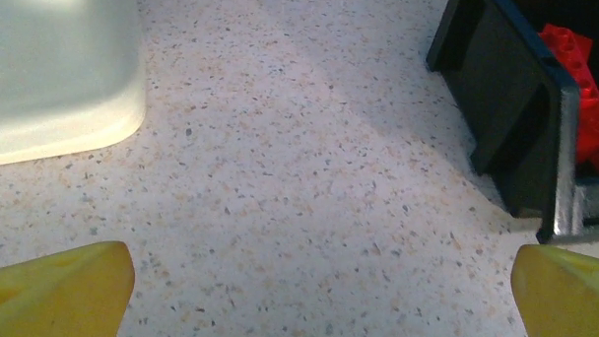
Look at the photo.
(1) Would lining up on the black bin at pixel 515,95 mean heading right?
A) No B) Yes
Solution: B)
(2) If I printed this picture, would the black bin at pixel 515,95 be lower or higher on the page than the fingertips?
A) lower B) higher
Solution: B)
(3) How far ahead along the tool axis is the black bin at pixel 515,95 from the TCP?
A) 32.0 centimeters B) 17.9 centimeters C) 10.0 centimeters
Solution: C)
